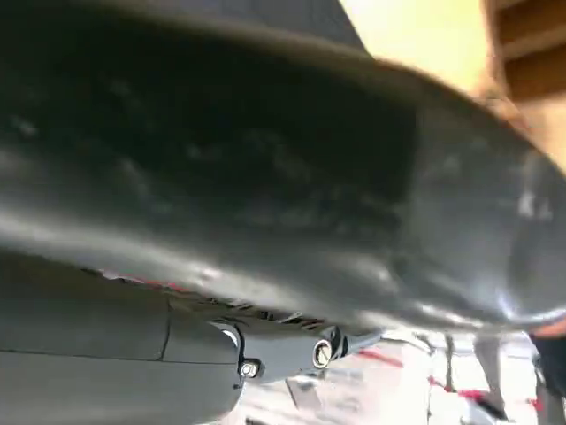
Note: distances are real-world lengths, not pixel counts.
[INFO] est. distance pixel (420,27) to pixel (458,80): 74 millimetres
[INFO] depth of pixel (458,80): 373 millimetres
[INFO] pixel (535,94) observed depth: 209 millimetres
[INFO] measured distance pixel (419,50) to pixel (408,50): 10 millimetres
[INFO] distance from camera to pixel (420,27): 331 millimetres
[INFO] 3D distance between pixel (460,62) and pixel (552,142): 166 millimetres
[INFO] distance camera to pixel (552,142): 425 millimetres
